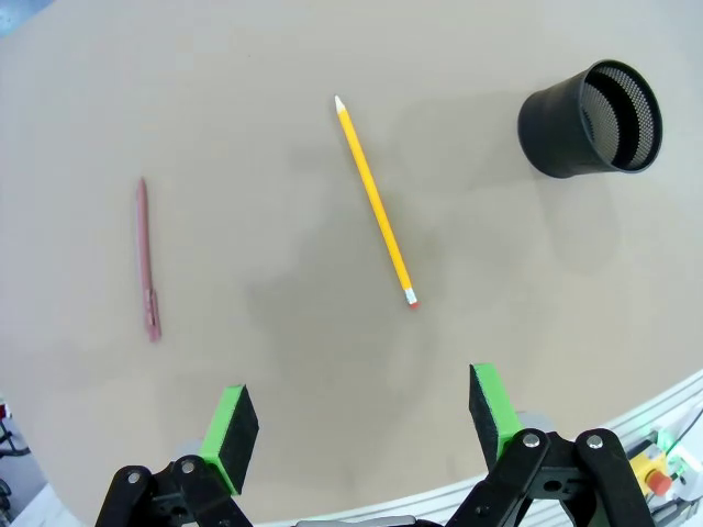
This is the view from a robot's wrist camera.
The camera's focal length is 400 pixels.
[request] Estimate the distance between the camera and the pencil at x=375, y=201. Use centimeters.
[reply] 31.3cm or so.
[request] What's the depth to the pen holder at x=593, y=118 (centimeters)?
[reply] Roughly 27.8cm from the viewpoint.
[request] Could you estimate how far the spot at x=621, y=154 is from the camera (centimeters)?
[reply] About 26.2cm from the camera.
[request] Say the depth of the spot at x=669, y=200. Use centimeters.
[reply] It's roughly 32.9cm from the lens.
[request] Tell me the distance from the viewpoint to the spot at x=425, y=316. Use centimeters.
[reply] Roughly 33.6cm from the viewpoint.
[request] Could you estimate how far the spot at x=144, y=18 is from the camera (centimeters)?
[reply] 27.8cm or so.
